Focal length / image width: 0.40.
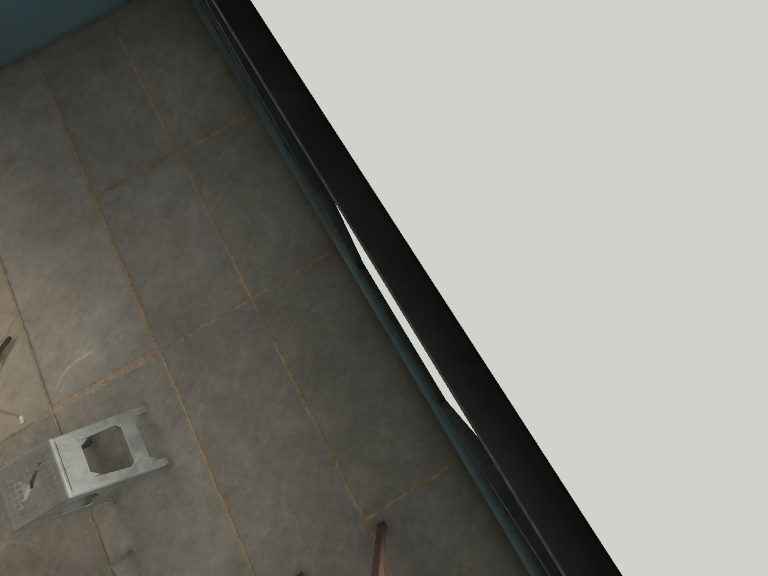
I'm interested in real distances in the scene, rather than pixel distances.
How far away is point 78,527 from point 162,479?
1.703 ft

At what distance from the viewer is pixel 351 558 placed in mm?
1709

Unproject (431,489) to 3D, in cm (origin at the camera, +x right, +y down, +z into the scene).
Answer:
(25.2, 106.8, 174.7)

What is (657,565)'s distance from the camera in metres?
0.157

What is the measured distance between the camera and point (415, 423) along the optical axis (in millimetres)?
1817

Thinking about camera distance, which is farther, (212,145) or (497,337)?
(212,145)

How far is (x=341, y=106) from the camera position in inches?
9.37

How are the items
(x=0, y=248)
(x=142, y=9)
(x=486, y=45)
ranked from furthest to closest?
(x=142, y=9) → (x=0, y=248) → (x=486, y=45)

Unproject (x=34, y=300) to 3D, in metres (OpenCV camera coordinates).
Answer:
(-2.242, 0.080, 2.116)

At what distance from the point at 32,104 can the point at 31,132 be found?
0.239m

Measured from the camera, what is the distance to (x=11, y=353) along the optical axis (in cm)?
205.5

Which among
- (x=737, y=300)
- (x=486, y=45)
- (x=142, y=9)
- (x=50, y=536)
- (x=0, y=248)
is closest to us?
(x=737, y=300)

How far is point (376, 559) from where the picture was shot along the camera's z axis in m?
1.468

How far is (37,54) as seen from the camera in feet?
8.257

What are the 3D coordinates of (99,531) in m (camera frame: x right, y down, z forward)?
(-1.567, 1.342, 1.817)

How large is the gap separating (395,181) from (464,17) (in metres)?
0.138

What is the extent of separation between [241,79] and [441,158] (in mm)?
2453

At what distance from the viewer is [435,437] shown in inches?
70.72

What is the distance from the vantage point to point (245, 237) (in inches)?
82.82

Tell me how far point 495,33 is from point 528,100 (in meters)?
0.015

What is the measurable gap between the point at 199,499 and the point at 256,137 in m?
2.234

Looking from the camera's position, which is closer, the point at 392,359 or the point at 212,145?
the point at 392,359

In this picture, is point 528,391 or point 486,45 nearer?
point 486,45
